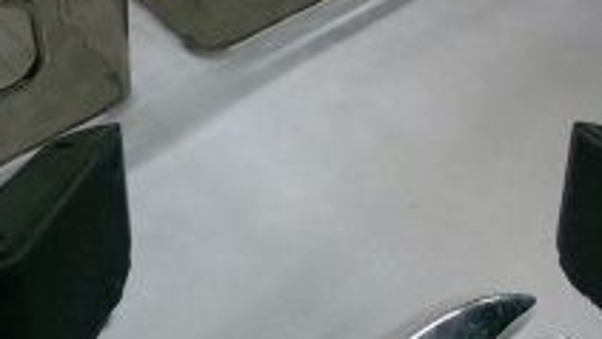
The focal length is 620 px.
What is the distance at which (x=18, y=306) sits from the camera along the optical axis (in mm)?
65

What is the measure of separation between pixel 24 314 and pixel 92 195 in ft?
0.07

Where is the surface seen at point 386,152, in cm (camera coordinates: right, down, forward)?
(3.1, -0.7, 22.5)

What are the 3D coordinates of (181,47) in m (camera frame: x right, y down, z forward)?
(-0.047, -0.049, 0.242)

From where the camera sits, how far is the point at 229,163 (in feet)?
0.69

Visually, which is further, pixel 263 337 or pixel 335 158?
pixel 335 158

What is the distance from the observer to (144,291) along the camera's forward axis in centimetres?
17.8

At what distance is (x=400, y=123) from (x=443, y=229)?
47 millimetres

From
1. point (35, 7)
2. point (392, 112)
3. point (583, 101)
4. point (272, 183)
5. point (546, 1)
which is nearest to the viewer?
point (35, 7)

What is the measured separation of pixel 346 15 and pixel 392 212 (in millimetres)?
104

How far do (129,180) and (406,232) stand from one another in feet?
0.30

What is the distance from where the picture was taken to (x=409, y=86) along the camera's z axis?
9.84 inches

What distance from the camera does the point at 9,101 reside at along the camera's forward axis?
0.18 m

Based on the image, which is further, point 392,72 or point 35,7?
point 392,72

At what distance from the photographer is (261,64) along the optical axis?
243mm

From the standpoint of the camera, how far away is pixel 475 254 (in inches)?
8.04

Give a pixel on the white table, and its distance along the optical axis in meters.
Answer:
(489,103), 0.252 meters

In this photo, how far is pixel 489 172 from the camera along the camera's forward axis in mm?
228
